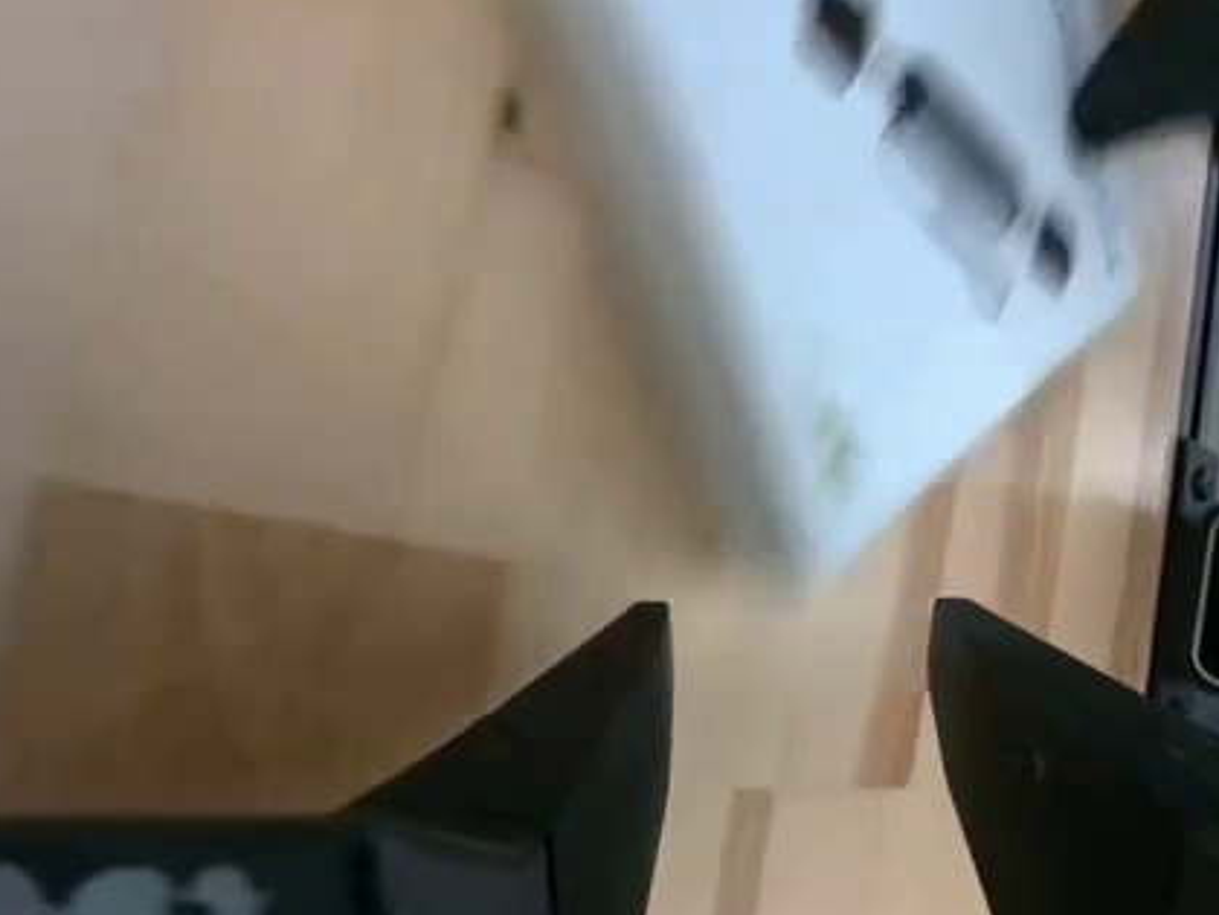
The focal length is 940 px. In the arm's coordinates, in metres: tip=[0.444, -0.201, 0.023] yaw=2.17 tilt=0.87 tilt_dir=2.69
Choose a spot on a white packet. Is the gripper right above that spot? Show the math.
White packet: at (866, 210)
Going straight down, the gripper lands at: (673, 627)
Error right in the image ≈ 0.035 m
Error up in the image ≈ 0.063 m
Image right, in the arm's axes = (cos(yaw), sin(yaw)) = (cos(2.17), sin(2.17)) = (-0.564, 0.826)
Image up, in the arm's axes = (-sin(yaw), cos(yaw)) = (-0.826, -0.564)
Move = error right × image right + error up × image up = 0.035 × (-0.564, 0.826) + 0.063 × (-0.826, -0.564) = (-0.072, -0.007) m
New position = tip + move = (0.444, -0.201) + (-0.072, -0.007) = (0.372, -0.208) m
Length of the move = √((-0.072)² + (-0.007)²) = 0.072 m
Lined up (within 0.02 m)? 0.072 ≥ 0.02, so no
